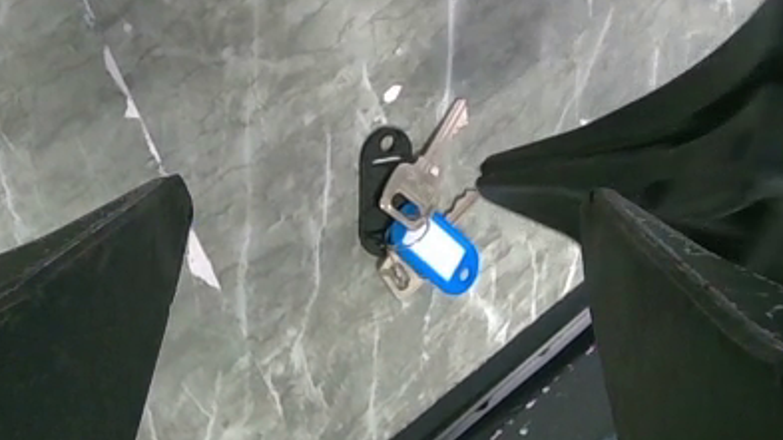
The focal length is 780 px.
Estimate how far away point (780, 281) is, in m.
0.16
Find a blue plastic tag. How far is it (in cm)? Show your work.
Location: (439, 251)
Edges: (416, 270), (457, 229)
Size in the image = √((457 − 416)² + (270 − 229)²) = 58 px
Real size ≈ 2.3 cm
Depth = focal length × real size ÷ size in the image = 780 × 2.3 ÷ 58 = 30.9 cm
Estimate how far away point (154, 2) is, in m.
0.23
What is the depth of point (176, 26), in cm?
23.2
